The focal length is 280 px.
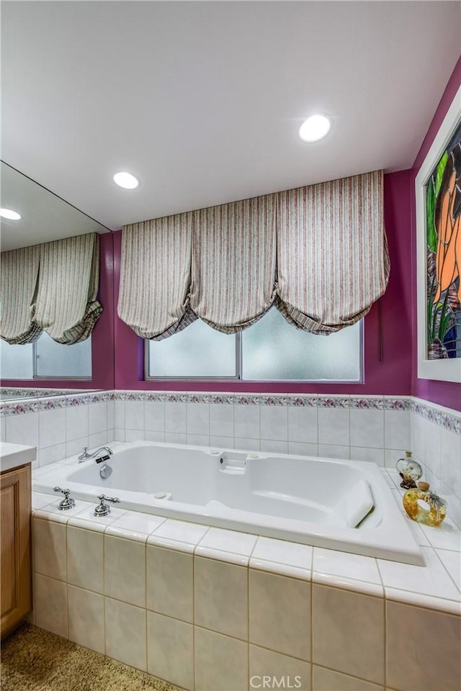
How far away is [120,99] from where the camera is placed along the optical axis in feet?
4.09

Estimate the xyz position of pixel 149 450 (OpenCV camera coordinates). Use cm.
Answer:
(-62, 80, 215)

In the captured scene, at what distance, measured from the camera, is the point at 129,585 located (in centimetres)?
104

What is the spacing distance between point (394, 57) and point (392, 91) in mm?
152

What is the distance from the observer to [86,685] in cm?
99

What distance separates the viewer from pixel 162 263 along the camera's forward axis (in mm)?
2260

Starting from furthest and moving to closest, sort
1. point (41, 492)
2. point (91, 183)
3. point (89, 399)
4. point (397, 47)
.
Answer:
1. point (89, 399)
2. point (91, 183)
3. point (41, 492)
4. point (397, 47)

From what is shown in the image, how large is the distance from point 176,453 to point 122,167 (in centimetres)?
192

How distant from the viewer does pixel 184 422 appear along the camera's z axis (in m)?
2.23

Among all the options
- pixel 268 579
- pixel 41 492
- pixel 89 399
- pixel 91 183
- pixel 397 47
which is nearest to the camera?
pixel 268 579

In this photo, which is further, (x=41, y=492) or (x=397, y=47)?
(x=41, y=492)

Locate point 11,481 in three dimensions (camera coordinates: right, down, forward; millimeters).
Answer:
(-892, 554, 1149)

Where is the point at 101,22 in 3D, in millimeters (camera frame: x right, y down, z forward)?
(-443, -1108, 966)

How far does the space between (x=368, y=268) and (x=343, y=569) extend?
1539 millimetres

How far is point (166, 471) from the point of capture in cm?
208

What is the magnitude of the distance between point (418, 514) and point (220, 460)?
1.17 m

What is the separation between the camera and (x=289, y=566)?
889mm

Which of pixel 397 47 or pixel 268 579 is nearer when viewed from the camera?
pixel 268 579

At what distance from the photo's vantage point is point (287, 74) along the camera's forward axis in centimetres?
114

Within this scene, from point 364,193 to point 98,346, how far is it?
7.56ft

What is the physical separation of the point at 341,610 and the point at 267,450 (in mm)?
1191

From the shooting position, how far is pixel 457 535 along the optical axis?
104 cm
